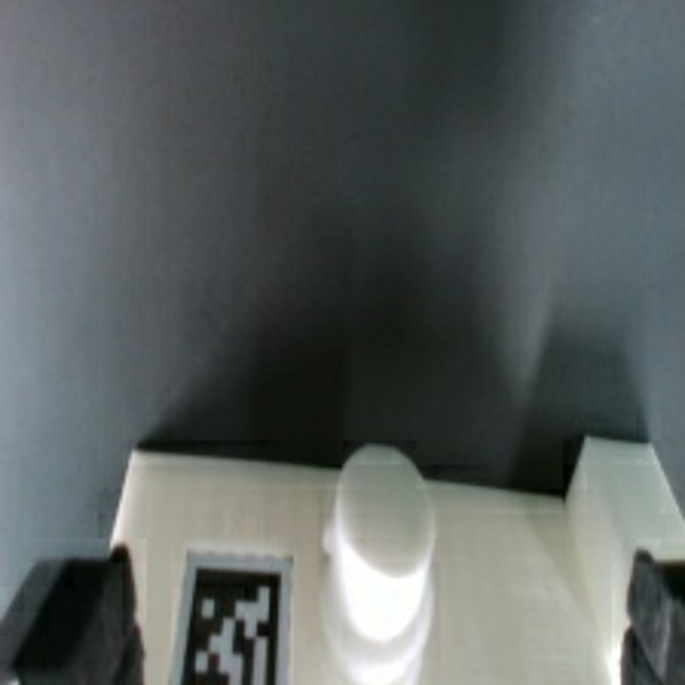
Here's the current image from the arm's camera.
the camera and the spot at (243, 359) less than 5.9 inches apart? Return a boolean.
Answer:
True
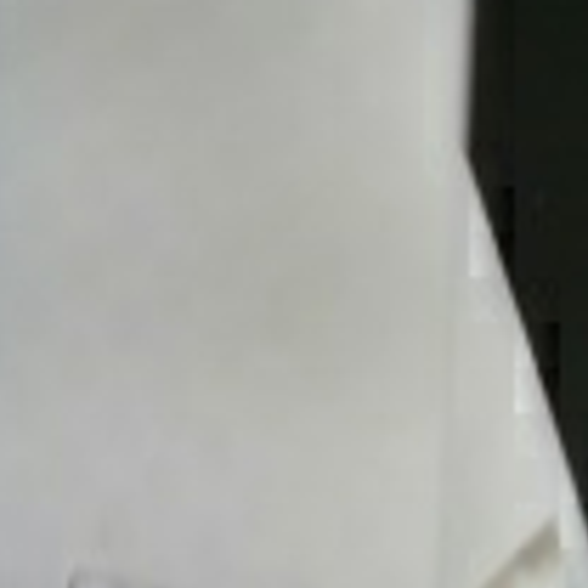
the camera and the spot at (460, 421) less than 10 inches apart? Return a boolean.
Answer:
True
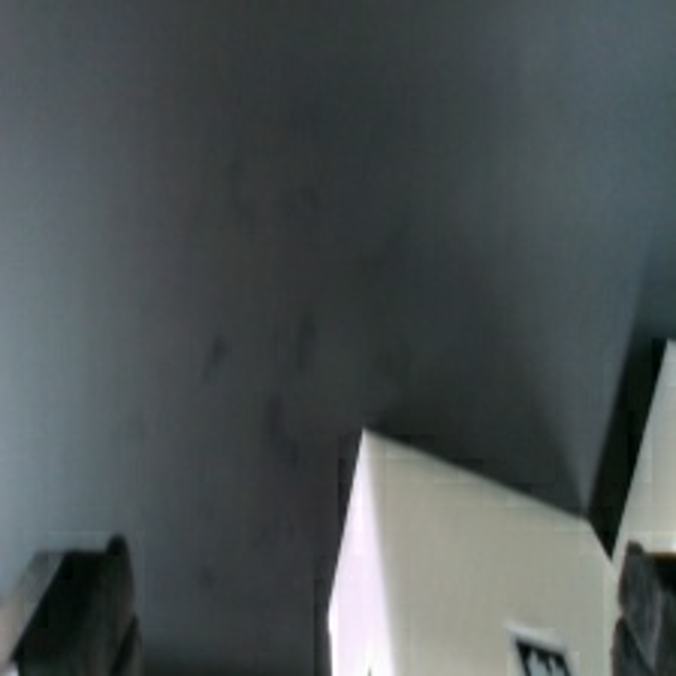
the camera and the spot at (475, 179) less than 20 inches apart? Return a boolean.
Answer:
True
